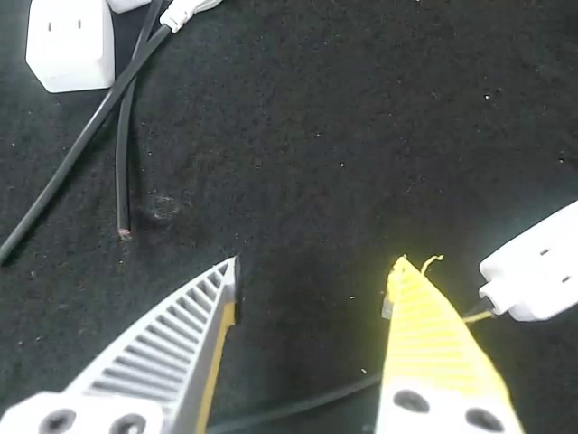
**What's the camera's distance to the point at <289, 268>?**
The estimated depth of the point at <289, 268> from the camera is 16 cm.

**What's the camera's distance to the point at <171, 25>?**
The estimated depth of the point at <171, 25> from the camera is 19 cm.

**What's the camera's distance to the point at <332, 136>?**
The estimated depth of the point at <332, 136> from the camera is 19 cm.

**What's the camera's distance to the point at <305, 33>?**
The estimated depth of the point at <305, 33> from the camera is 21 cm.

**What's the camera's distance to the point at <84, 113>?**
The estimated depth of the point at <84, 113> from the camera is 18 cm.

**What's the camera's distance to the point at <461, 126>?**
The estimated depth of the point at <461, 126> from the camera is 19 cm.

